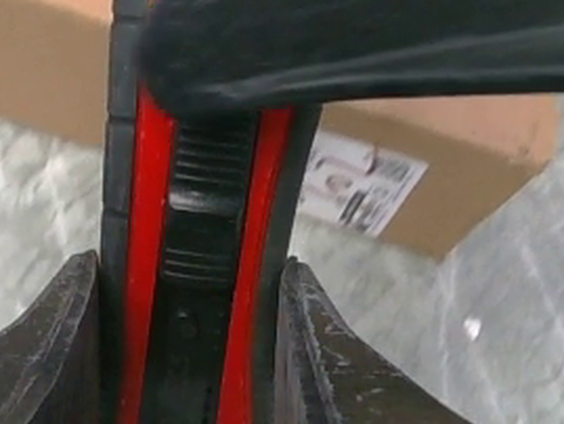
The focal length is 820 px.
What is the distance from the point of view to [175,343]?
0.138m

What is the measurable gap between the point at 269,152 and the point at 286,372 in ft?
0.145

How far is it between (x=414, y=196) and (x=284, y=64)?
0.282m

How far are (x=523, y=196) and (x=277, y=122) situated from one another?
1.172ft

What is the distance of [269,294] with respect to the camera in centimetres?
13.8

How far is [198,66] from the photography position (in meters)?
0.105

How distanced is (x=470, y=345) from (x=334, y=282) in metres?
0.074

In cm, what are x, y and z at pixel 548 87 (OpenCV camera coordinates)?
(3.0, -1.4, 9.5)

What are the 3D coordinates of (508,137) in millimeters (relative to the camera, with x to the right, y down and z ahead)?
(92, -31, 339)

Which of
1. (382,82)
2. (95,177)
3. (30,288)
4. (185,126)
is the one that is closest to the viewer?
(382,82)

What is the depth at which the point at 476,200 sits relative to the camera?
0.370m

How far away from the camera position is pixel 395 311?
1.349 feet

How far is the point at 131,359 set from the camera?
0.314ft

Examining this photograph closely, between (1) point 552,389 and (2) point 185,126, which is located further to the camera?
(1) point 552,389

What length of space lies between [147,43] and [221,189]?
0.102 feet

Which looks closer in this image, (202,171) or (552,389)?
(202,171)

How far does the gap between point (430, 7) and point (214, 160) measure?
0.044 meters

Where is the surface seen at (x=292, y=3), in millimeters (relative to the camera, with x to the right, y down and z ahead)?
(1, -26, 100)

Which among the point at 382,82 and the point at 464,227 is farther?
the point at 464,227

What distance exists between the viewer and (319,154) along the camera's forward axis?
1.199 ft

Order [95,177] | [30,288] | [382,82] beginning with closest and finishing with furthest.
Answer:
[382,82] < [30,288] < [95,177]

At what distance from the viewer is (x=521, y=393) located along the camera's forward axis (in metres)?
0.409

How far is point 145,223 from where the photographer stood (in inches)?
5.13
